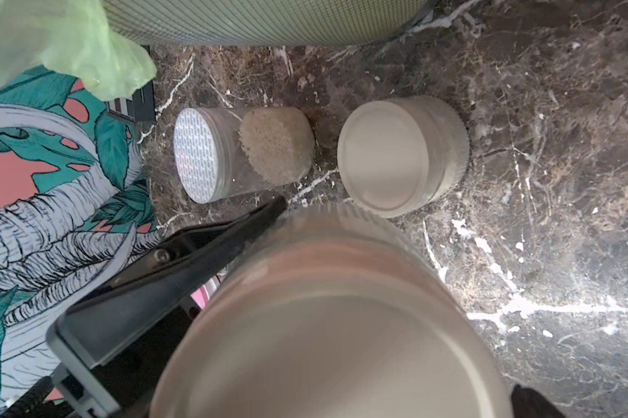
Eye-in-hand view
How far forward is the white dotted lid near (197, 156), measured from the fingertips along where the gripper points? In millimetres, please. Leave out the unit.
255
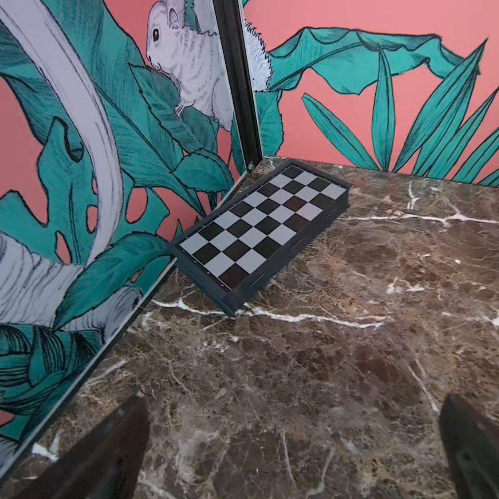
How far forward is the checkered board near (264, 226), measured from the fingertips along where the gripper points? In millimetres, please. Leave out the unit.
302
